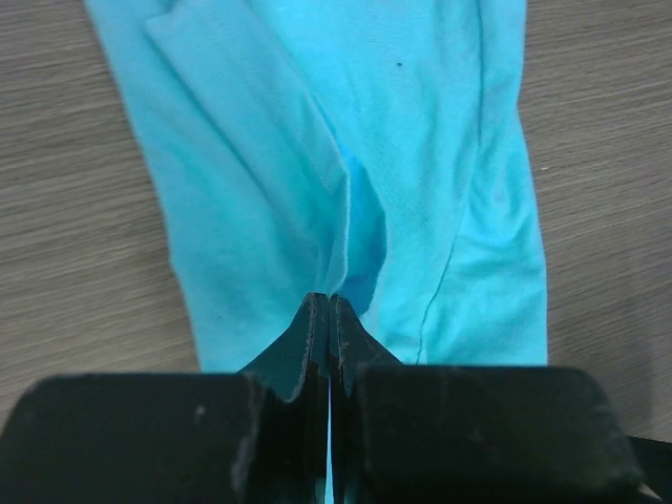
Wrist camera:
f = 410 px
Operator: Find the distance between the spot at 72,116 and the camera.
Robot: 17.3 centimetres
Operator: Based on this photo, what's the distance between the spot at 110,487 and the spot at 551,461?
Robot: 3.1 centimetres
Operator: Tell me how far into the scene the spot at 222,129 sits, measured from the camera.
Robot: 17.2 centimetres
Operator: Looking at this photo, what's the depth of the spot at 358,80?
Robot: 18.5 centimetres
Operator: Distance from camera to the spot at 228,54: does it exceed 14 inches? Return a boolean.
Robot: false
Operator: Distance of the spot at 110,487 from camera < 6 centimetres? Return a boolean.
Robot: true
